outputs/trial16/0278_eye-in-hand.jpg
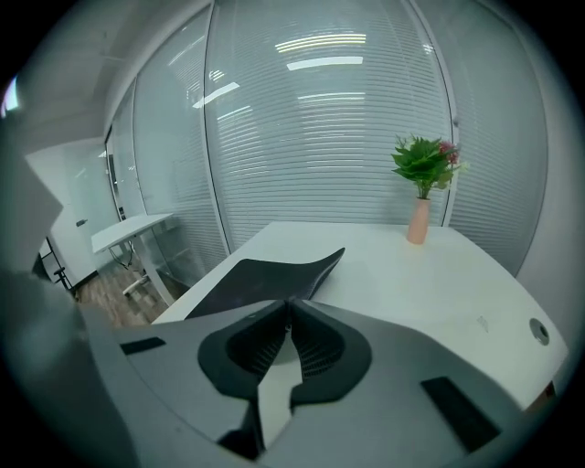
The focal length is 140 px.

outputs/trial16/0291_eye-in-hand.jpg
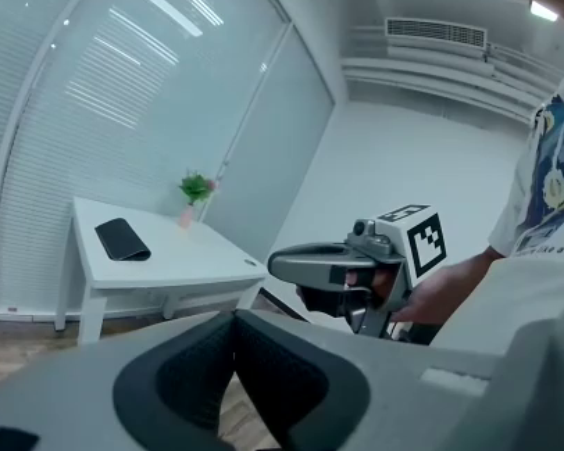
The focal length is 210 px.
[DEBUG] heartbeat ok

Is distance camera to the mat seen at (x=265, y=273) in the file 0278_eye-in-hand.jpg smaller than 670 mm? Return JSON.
{"estimate": true}
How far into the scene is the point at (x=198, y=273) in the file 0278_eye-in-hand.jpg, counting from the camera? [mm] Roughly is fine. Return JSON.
{"estimate_mm": 1084}
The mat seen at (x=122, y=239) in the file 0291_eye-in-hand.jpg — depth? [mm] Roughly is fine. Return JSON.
{"estimate_mm": 538}
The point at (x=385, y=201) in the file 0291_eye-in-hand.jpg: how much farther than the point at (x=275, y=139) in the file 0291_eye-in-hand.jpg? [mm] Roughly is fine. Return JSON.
{"estimate_mm": 448}
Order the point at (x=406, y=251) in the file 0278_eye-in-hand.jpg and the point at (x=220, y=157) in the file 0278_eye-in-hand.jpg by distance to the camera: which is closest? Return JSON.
{"estimate": "point at (x=406, y=251) in the file 0278_eye-in-hand.jpg"}
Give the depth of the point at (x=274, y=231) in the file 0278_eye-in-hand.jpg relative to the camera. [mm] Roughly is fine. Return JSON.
{"estimate_mm": 530}
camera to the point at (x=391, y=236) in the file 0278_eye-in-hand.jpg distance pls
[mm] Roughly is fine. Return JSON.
{"estimate_mm": 390}
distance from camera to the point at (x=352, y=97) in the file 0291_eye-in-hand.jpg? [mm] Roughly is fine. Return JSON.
{"estimate_mm": 2285}
